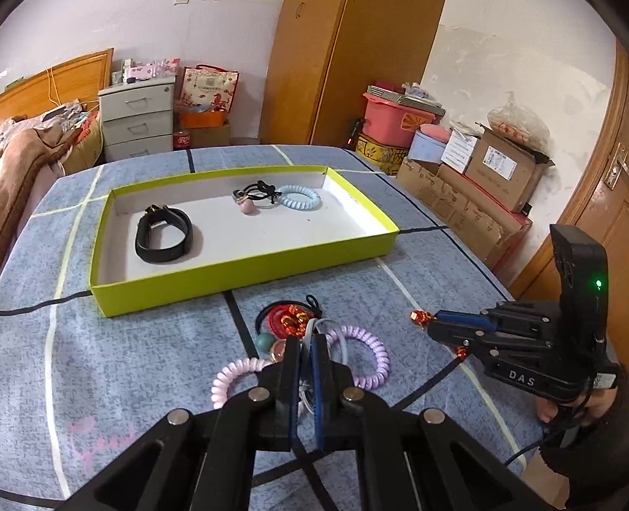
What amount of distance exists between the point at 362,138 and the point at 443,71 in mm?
594

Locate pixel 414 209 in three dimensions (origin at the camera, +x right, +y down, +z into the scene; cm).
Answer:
(15.6, -7.4, 38.4)

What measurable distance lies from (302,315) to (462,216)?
0.666 meters

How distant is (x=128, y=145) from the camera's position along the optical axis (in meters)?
0.998

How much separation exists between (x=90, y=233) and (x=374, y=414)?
29.6cm

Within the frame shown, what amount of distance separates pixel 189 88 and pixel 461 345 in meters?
1.705

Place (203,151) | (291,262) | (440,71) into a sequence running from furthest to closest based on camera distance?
(440,71) → (203,151) → (291,262)

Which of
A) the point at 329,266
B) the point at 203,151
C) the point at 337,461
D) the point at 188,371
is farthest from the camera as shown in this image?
the point at 203,151

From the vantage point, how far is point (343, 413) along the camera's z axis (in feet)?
0.229

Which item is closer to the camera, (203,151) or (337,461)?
(337,461)

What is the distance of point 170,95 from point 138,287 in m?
1.266

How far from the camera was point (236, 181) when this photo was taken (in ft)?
0.962

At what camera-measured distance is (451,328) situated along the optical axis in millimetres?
188

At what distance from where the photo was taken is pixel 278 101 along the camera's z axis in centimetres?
135.1

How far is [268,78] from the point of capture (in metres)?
1.439

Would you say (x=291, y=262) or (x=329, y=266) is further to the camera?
(x=329, y=266)

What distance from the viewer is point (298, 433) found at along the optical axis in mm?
124

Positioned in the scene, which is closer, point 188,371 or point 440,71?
point 188,371

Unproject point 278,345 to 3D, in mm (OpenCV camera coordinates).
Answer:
(-22, 56, 155)

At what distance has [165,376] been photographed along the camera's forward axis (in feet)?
0.430

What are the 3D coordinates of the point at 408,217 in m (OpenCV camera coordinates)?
(0.135, -0.055, 0.356)

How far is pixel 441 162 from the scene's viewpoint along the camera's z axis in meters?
0.937

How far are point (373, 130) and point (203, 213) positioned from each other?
1.050 metres
